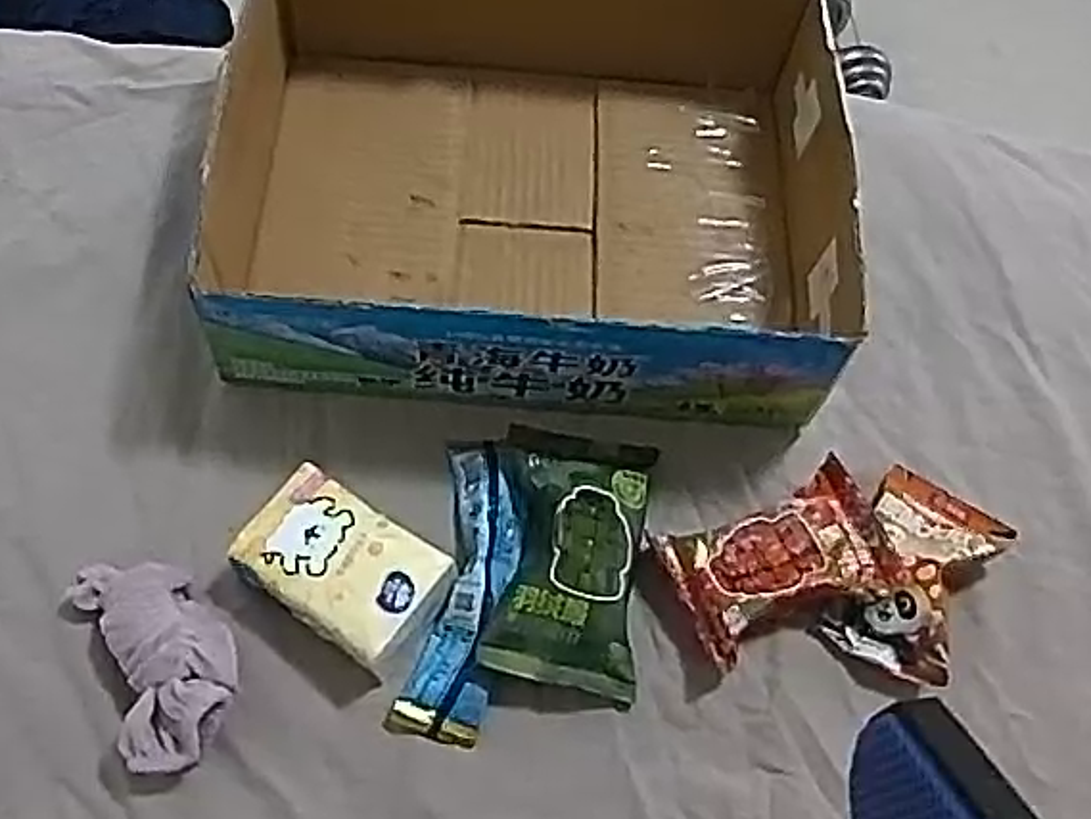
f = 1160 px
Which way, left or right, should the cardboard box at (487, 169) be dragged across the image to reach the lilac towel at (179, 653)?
left
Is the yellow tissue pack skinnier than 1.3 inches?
No.
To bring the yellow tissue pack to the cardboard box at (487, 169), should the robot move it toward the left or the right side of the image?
right
